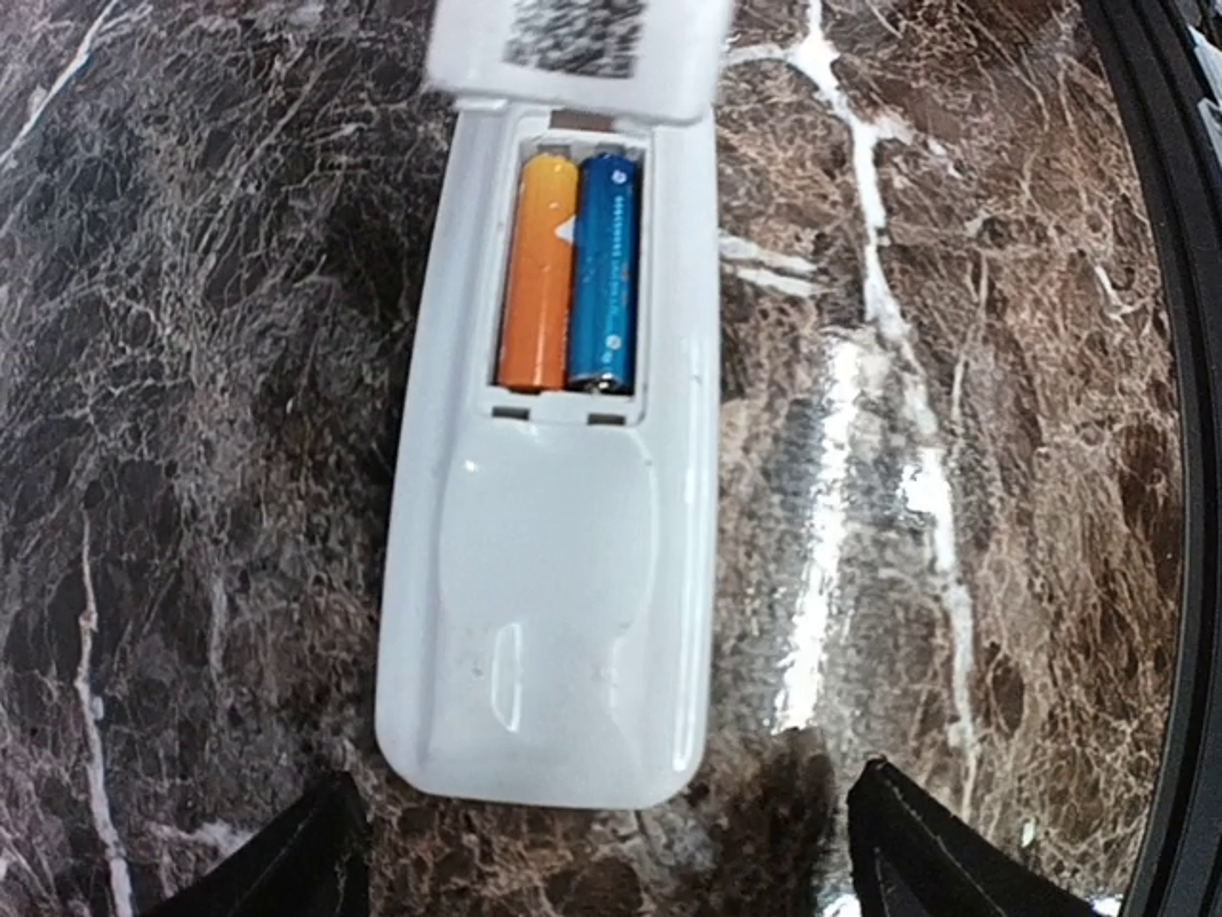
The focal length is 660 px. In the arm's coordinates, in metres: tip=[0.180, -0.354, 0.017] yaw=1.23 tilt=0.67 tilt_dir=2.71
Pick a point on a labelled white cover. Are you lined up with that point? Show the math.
Labelled white cover: pixel (638, 58)
Spot straight below the gripper: (611, 808)
Error right in the picture: about 0.000 m
Error up in the picture: about 0.075 m
Picture right, in the arm's axes = (cos(yaw), sin(yaw)) = (cos(1.23), sin(1.23)) = (0.334, 0.942)
Picture up, in the arm's axes = (-sin(yaw), cos(yaw)) = (-0.942, 0.334)
Move = error right * picture right + error up * picture up = 0.000 * (0.334, 0.942) + 0.075 * (-0.942, 0.334) = (-0.071, 0.025) m
Goal = tip + move = (0.180, -0.354) + (-0.071, 0.025) = (0.109, -0.329) m
Length of the move = sqrt((-0.071)^2 + 0.025^2) = 0.075 m
Lined up (within 0.02 m)? 0.075 >= 0.02, so no
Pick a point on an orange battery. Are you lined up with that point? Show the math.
Orange battery: pixel (541, 262)
Spot straight below the gripper: (611, 808)
Error right in the picture: about -0.010 m
Error up in the picture: about 0.084 m
Picture right, in the arm's axes = (cos(yaw), sin(yaw)) = (cos(1.23), sin(1.23)) = (0.334, 0.942)
Picture up, in the arm's axes = (-sin(yaw), cos(yaw)) = (-0.942, 0.334)
Move = error right * picture right + error up * picture up = -0.010 * (0.334, 0.942) + 0.084 * (-0.942, 0.334) = (-0.082, 0.019) m
Goal = tip + move = (0.180, -0.354) + (-0.082, 0.019) = (0.098, -0.335) m
Length of the move = sqrt((-0.082)^2 + 0.019^2) = 0.084 m
Lined up (within 0.02 m)? 0.084 >= 0.02, so no
